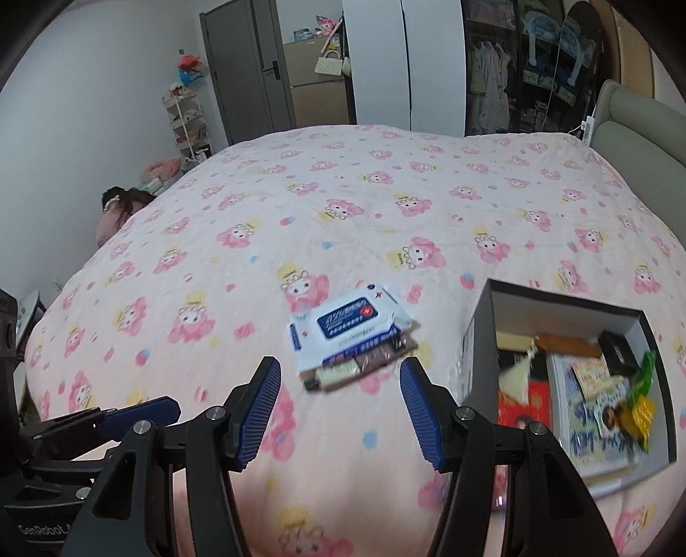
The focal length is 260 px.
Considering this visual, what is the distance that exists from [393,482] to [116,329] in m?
0.518

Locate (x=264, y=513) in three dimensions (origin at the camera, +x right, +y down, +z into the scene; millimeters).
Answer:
(-81, 237, 201)

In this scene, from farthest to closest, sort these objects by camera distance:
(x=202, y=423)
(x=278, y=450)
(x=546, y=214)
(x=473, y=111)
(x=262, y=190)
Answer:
(x=473, y=111) > (x=262, y=190) > (x=546, y=214) > (x=278, y=450) > (x=202, y=423)

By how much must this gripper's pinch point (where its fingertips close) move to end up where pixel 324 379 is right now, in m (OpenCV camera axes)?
(-0.018, 0.064, 0.167)

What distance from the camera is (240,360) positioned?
32.5cm

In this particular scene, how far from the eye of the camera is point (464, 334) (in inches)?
12.75

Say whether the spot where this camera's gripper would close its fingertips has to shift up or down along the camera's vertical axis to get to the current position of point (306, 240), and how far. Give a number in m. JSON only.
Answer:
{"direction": "up", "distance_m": 0.134}

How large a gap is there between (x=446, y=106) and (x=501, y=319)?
1.734m

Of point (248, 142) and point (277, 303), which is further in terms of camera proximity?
point (248, 142)

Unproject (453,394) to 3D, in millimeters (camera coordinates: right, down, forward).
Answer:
(131, 118, 268)

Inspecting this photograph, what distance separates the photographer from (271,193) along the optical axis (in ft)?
2.054

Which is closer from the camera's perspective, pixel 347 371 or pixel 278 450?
pixel 278 450

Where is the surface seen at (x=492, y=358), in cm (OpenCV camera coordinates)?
(13.5, 5.8, 20.0)

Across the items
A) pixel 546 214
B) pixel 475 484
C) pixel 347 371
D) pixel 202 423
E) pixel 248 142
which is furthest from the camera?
pixel 248 142

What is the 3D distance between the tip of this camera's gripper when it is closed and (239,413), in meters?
0.063

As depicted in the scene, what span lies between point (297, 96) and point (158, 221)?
5.317ft

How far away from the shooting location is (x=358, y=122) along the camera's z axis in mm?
1614

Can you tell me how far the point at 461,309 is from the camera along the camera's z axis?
0.351 metres

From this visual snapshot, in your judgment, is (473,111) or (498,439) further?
(473,111)

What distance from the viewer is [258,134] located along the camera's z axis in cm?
230.6

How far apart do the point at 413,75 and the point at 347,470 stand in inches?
77.08

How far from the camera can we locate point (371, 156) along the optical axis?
0.764 metres

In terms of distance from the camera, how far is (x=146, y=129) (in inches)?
57.93

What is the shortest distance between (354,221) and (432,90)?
1.540 metres

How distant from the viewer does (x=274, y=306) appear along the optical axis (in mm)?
385

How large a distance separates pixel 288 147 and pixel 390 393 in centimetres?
97.9

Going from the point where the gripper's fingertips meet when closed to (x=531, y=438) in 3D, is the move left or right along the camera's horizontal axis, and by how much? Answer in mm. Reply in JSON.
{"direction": "right", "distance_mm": 58}
